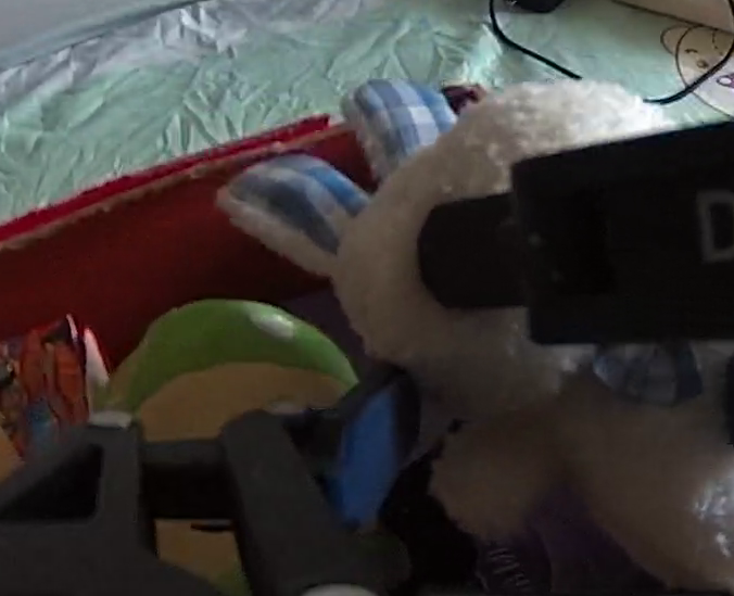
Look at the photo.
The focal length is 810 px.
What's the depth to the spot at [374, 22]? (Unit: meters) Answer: It's roughly 0.522 meters from the lens.
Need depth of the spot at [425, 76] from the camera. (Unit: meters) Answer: I'd say 0.476 meters.
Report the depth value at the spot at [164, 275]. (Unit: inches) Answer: 10.3 inches.
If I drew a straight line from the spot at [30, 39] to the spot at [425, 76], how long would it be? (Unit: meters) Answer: 0.298 meters or so.
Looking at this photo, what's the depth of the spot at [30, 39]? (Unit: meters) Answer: About 0.536 meters from the camera.
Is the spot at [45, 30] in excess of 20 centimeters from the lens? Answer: yes
